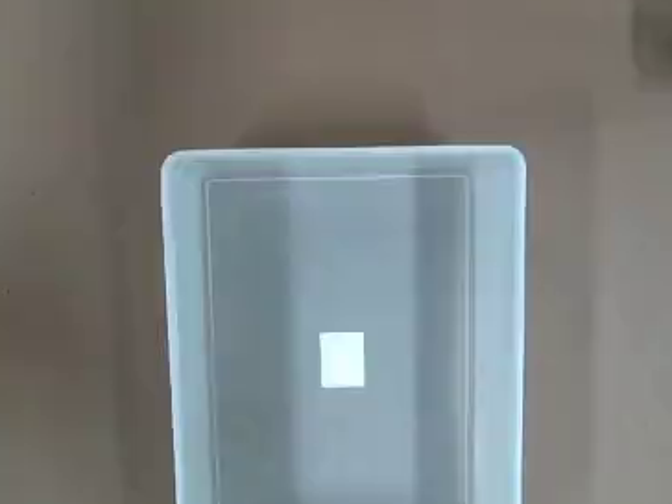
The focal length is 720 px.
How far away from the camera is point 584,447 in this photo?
0.592 meters

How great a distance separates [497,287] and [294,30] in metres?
0.250

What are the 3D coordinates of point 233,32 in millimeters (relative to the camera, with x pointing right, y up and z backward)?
(-79, 170, -554)

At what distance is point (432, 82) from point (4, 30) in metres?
0.334

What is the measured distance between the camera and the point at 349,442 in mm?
586

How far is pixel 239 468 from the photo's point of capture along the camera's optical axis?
0.584 m

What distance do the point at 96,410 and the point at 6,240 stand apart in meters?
0.154

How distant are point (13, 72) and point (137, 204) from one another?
0.138 m

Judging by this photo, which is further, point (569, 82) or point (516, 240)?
point (569, 82)

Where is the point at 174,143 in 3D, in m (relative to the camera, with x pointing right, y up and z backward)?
(-0.127, 0.085, -0.559)

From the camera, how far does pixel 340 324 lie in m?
0.578

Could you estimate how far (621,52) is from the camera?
1.861ft

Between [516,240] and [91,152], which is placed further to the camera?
[91,152]

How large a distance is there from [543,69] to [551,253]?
146 millimetres

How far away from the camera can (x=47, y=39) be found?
549mm

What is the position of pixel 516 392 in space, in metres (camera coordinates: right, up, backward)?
(0.124, -0.097, -0.493)

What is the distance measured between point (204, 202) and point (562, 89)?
0.296m

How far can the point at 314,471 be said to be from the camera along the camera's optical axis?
0.587m

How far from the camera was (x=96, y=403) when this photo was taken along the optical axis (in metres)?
0.574

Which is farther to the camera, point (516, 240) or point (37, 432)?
point (37, 432)

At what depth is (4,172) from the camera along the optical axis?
55.6 cm
